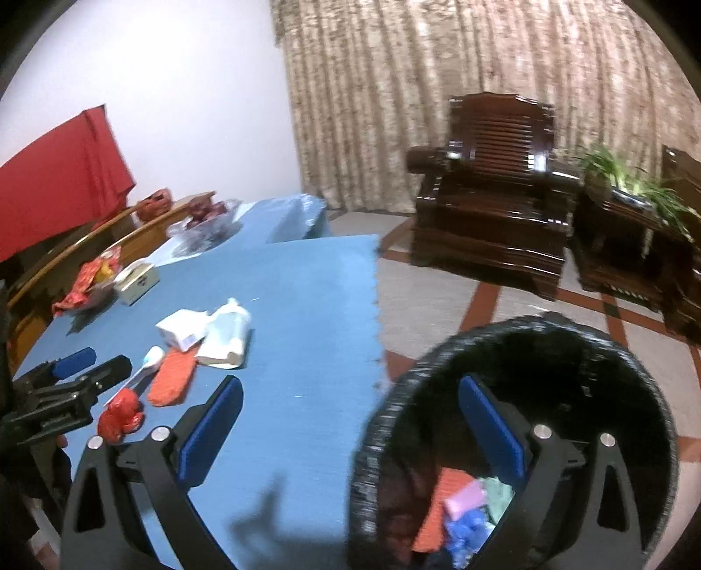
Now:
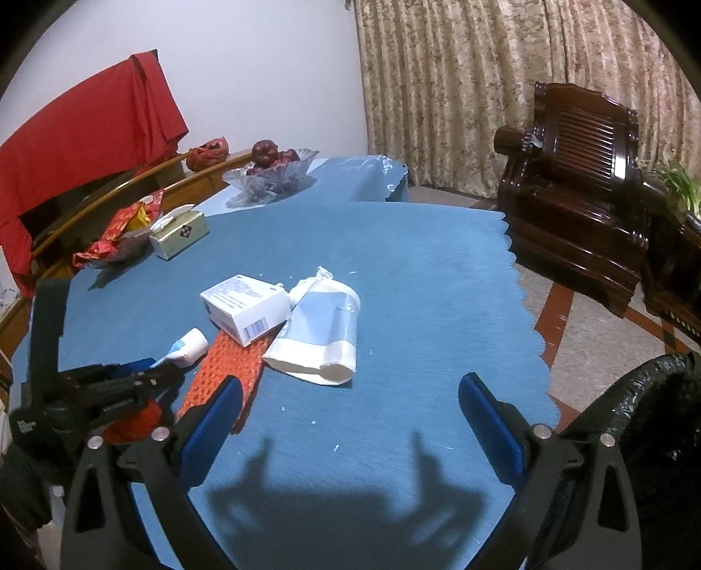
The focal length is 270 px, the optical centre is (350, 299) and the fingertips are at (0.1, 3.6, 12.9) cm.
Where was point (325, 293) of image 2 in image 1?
[226, 313]
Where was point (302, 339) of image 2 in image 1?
[215, 342]
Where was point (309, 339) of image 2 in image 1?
[219, 342]
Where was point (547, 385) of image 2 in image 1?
[377, 356]
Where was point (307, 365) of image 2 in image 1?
[219, 357]
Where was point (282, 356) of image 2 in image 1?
[205, 354]
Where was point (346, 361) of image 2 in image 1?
[237, 350]
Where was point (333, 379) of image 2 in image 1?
[232, 363]
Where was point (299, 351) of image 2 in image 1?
[214, 349]
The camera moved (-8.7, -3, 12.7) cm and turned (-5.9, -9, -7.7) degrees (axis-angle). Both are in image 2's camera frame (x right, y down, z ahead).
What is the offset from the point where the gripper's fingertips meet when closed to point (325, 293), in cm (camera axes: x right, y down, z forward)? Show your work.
In image 1: (226, 313)
Lens distortion: too large to triangulate
Estimated depth ≈ 22.0 cm
Right of the camera = (x − centre x) × depth / focal length = (325 − 350) × 22.0 / 270 = -2.0 cm
Down from the camera = (y − centre y) × depth / focal length = (293 − 299) × 22.0 / 270 = -0.5 cm
Offset = (right, down, depth) − fingertips = (-2.0, -0.5, 22.0) − (0.1, 3.6, 12.9) = (-2.1, -4.1, 9.1) cm
If I closed now, would that point be between the fingertips? no
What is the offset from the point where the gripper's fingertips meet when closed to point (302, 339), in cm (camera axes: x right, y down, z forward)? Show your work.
In image 1: (215, 342)
Lens distortion: too large to triangulate
Estimated depth ≈ 21.1 cm
Right of the camera ≈ -3.9 cm
Down from the camera ≈ 3.2 cm
Offset = (right, down, depth) − fingertips = (-3.9, 3.2, 21.1) − (0.1, 3.6, 12.9) = (-4.0, -0.4, 8.2) cm
If I closed now, would that point be between the fingertips? no
